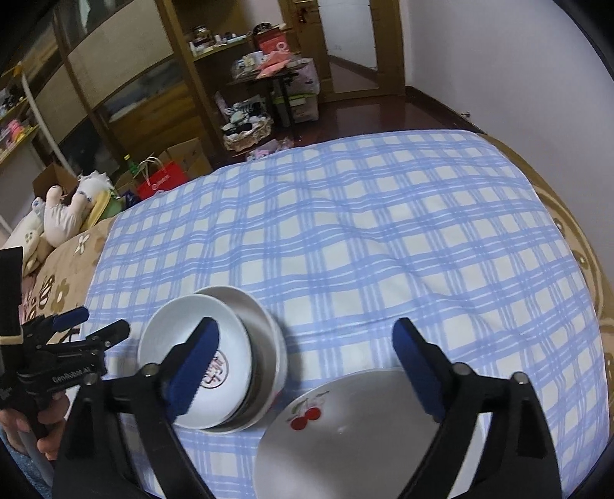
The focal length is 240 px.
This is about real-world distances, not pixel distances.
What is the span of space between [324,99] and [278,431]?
6.713 ft

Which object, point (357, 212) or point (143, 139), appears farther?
point (143, 139)

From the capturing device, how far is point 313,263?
266 millimetres

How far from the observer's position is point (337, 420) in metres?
0.160

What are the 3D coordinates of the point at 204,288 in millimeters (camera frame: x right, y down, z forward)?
(-98, 37, 210)

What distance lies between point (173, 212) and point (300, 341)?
1.150 feet

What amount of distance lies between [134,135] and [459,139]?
64.23 inches

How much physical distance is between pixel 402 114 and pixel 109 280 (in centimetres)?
188.4

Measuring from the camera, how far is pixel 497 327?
0.558 ft

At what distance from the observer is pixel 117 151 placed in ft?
3.532

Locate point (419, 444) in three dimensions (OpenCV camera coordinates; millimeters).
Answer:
(96, 163, 132)

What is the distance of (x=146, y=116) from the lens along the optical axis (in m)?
1.015

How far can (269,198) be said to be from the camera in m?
0.349

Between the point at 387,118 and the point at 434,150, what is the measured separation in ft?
4.459

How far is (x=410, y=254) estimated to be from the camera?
0.807ft

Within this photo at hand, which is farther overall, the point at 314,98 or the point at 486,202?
the point at 314,98

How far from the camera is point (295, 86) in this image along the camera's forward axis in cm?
119.5

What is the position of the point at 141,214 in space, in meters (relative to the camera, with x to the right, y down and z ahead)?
(-0.360, -0.078, 0.423)

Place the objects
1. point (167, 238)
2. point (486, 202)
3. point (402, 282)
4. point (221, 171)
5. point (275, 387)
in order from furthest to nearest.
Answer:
point (221, 171) > point (167, 238) > point (486, 202) > point (402, 282) > point (275, 387)

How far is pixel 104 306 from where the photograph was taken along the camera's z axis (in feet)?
0.971

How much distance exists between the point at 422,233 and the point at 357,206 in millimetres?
96

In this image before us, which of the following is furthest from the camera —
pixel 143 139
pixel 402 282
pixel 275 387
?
pixel 143 139

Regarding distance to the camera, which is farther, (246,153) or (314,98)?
(314,98)
